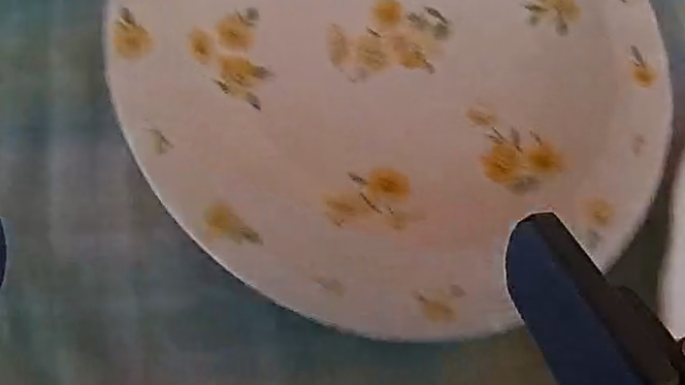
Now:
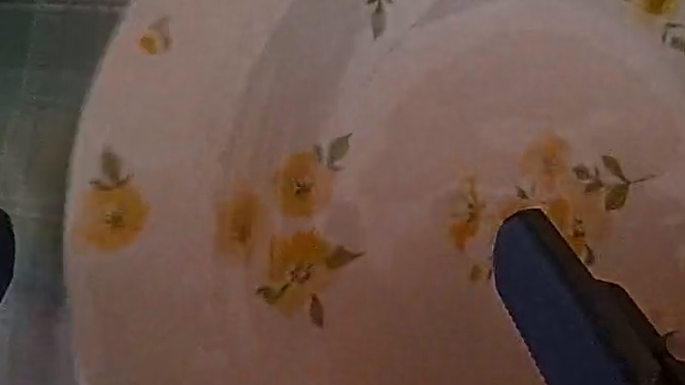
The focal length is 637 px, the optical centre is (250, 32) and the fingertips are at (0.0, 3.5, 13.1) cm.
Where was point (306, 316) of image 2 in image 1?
[248, 103]
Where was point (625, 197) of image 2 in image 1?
[447, 31]
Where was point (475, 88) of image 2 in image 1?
out of view
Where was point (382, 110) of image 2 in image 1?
out of view
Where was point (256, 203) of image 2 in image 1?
[208, 37]
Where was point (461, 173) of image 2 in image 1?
[331, 23]
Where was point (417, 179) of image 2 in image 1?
[304, 26]
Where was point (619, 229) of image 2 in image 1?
[447, 51]
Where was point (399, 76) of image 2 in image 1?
out of view
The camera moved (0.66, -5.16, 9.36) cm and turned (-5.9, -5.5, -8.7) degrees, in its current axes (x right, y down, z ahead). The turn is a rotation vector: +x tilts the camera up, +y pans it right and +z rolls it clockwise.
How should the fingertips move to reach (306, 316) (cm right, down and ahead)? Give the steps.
Same point in image 1: (248, 103)
Lens distortion: large, but it mostly cancels out here
Corrected for the turn = (248, 103) rotated by (5.9, 5.5, 8.7) degrees = (303, 41)
Shift in y = 41 - 316 = -275 px
Pixels from centre = 41 - 32 = 9 px
Depth = (focal length * move down - pixels from centre * move ahead) / shift = (637 * (-5.16) - 9 * 9.36) / (-275) = (-3286.92 - 84.24) / (-275) = -3371.16 / (-275) = 12.3 cm
Right of the camera: about 1.2 cm
Down from the camera: about 5.9 cm
From the fingertips = (right, down, depth) - fingertips = (1.2, 5.9, 12.3) - (0.0, 3.5, 13.1) = (1.2, 2.4, -0.8) cm
Between the fingers? no
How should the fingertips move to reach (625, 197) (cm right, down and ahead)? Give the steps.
Same point in image 1: (447, 31)
Lens distortion: too large to triangulate
Estimated depth: about 13.2 cm
Right of the camera: about 9.1 cm
Down from the camera: about 4.0 cm
From the fingertips = (right, down, depth) - fingertips = (9.1, 4.0, 13.2) - (0.0, 3.5, 13.1) = (9.1, 0.5, 0.1) cm
Between the fingers? no
